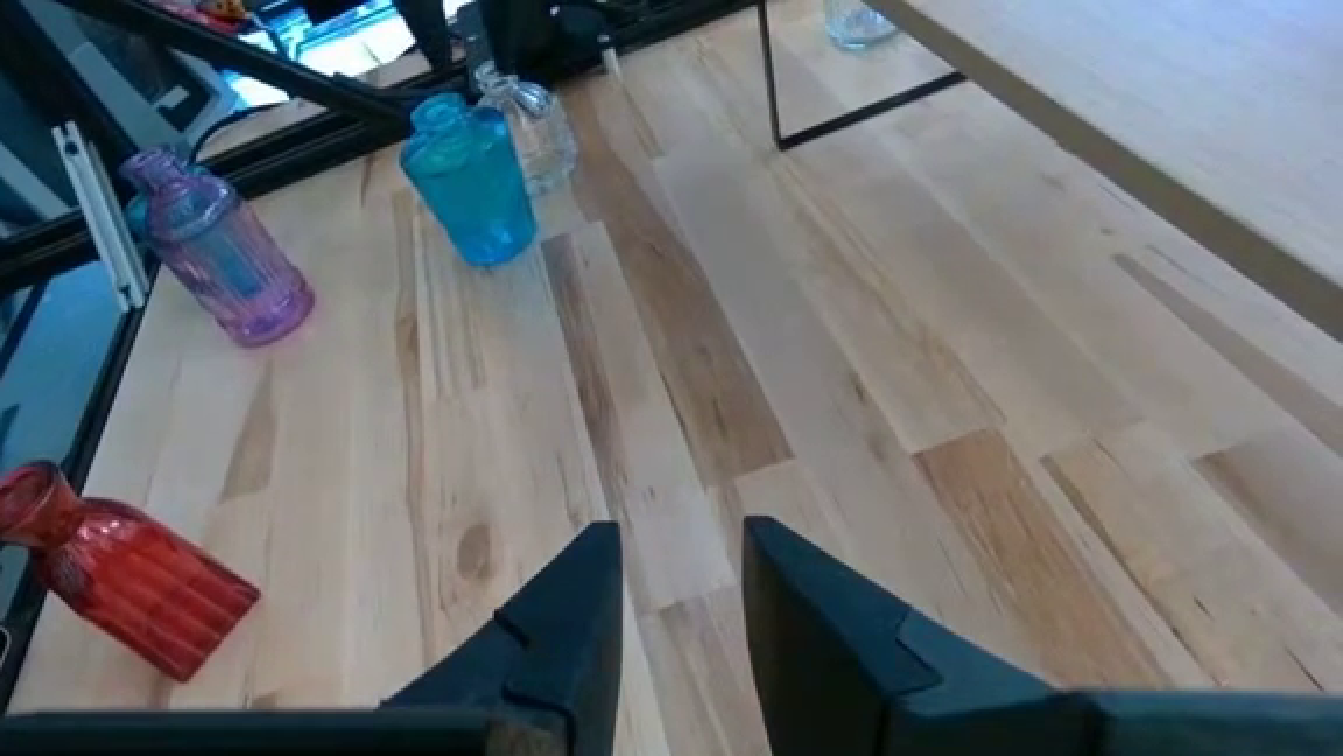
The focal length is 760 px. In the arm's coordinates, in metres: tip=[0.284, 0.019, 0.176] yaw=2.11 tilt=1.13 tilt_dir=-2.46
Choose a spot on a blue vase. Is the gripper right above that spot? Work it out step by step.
Blue vase: pixel (460, 162)
Going straight down, the gripper lands: below the picture
Gap right in the picture ≈ -0.133 m
Gap up in the picture ≈ 0.354 m
Picture right, in the arm's axes = (cos(yaw), sin(yaw)) = (cos(2.11), sin(2.11)) = (-0.513, 0.858)
Picture up, in the arm's axes = (-sin(yaw), cos(yaw)) = (-0.858, -0.513)
Move = gap right · picture right + gap up · picture up = -0.133 · (-0.513, 0.858) + 0.354 · (-0.858, -0.513) = (-0.236, -0.296) m
New position = tip + move = (0.284, 0.019) + (-0.236, -0.296) = (0.048, -0.277) m
Distance to move = √((-0.236)² + (-0.296)²) = 0.379 m
Lined up (within 0.02 m)? 0.379 ≥ 0.02, so no
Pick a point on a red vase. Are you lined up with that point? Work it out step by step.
Red vase: pixel (127, 572)
Going straight down, the gripper lands: below the picture
Gap right in the picture ≈ -0.264 m
Gap up in the picture ≈ 0.110 m
Picture right, in the arm's axes = (cos(yaw), sin(yaw)) = (cos(2.11), sin(2.11)) = (-0.513, 0.858)
Picture up, in the arm's axes = (-sin(yaw), cos(yaw)) = (-0.858, -0.513)
Move = gap right · picture right + gap up · picture up = -0.264 · (-0.513, 0.858) + 0.110 · (-0.858, -0.513) = (0.041, -0.283) m
New position = tip + move = (0.284, 0.019) + (0.041, -0.283) = (0.325, -0.264) m
Distance to move = √(0.041² + (-0.283)²) = 0.286 m
Lined up (within 0.02 m)? 0.286 ≥ 0.02, so no
